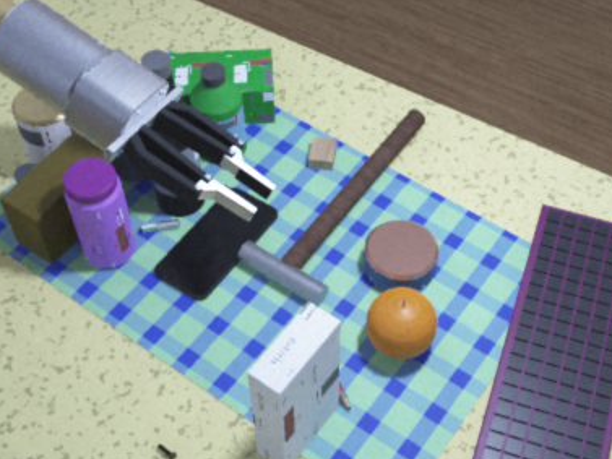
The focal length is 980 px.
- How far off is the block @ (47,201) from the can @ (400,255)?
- 398 millimeters
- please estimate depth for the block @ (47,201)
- 1095 millimeters
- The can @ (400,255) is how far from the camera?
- 1107 millimeters
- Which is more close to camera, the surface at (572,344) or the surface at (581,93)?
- the surface at (572,344)
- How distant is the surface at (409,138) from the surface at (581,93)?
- 1166 millimeters
